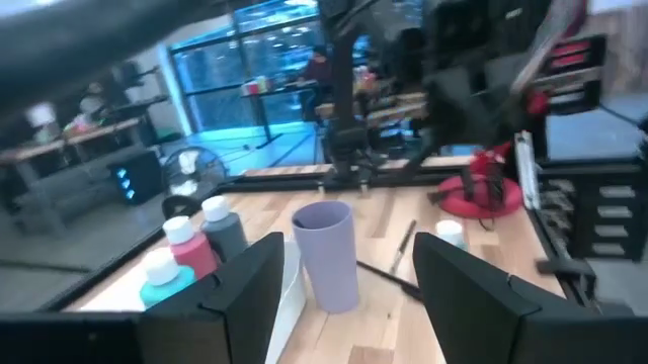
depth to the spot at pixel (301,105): 4.63 meters.
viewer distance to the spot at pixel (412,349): 0.35 meters.
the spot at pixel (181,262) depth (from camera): 0.35 meters.
